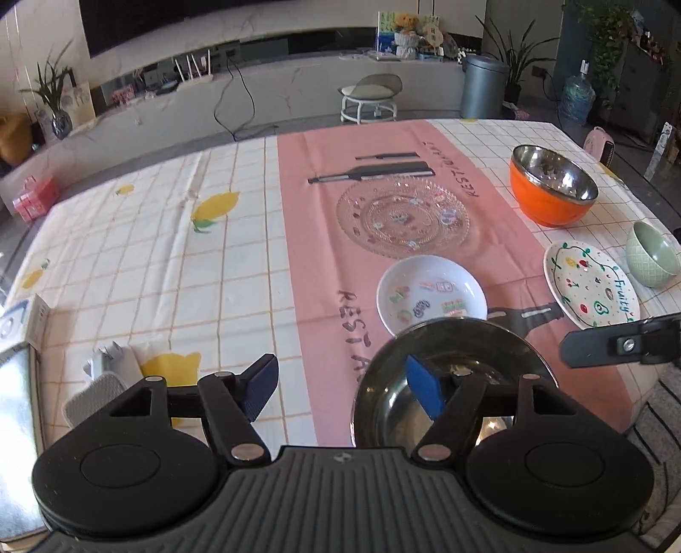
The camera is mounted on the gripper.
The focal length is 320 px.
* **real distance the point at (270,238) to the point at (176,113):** 150.0 cm.
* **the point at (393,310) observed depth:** 27.1 cm.
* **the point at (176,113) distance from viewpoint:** 131.7 cm.
